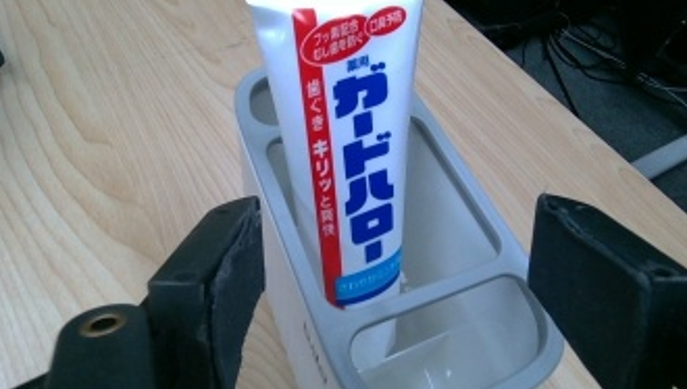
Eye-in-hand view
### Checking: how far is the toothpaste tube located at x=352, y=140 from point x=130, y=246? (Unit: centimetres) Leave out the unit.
17.2

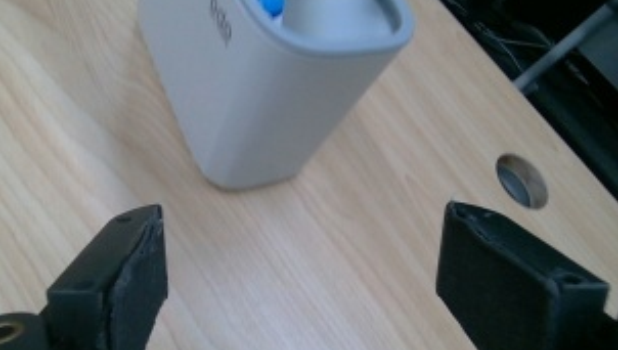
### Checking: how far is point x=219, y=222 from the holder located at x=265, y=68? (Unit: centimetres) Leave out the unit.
10.0

